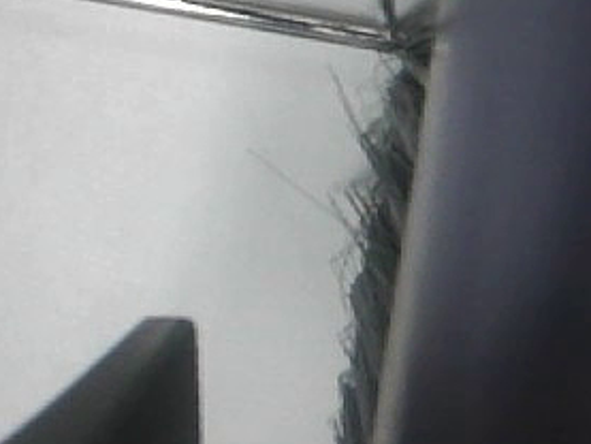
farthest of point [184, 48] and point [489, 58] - Point [184, 48].
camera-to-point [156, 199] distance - 20.1 cm.
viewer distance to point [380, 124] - 19.3 cm.
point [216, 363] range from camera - 20.6 cm.
